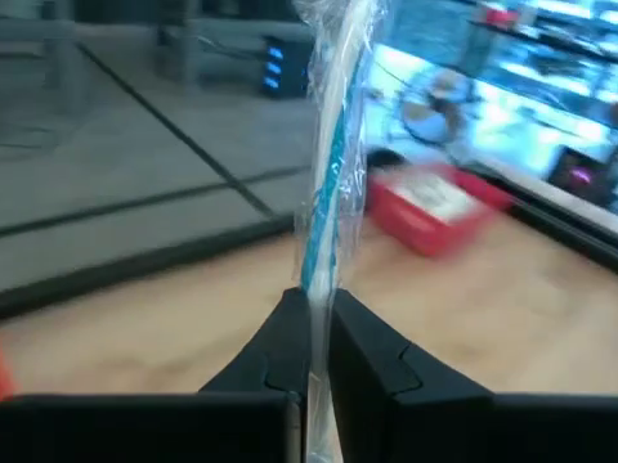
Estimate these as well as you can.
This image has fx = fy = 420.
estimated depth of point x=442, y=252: 1.6 ft
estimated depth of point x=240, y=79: 11.9 ft
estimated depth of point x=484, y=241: 1.8 ft
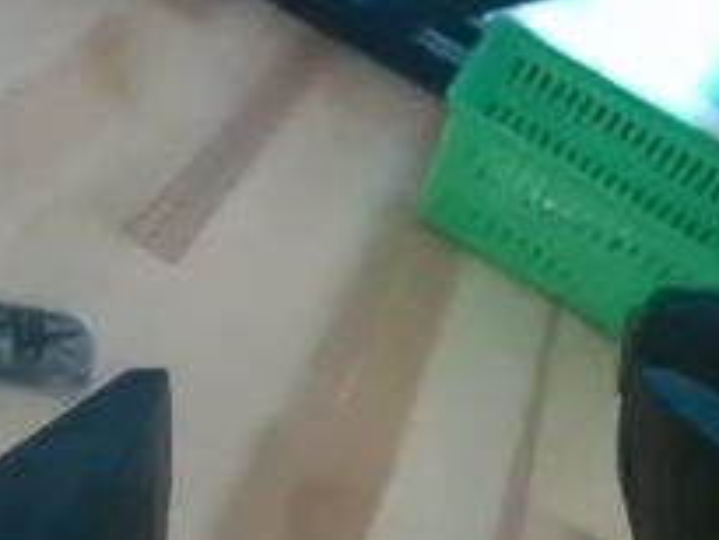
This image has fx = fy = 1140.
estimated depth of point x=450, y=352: 1.3 ft
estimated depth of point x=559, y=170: 1.4 ft
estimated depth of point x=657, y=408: 0.3 ft
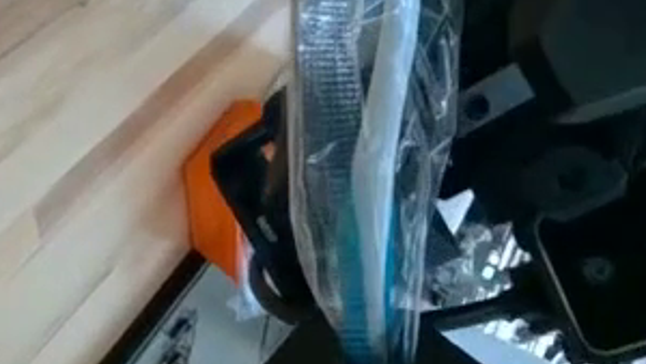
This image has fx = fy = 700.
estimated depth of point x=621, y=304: 0.6 ft
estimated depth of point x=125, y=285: 1.8 ft
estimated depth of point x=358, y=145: 0.3 ft
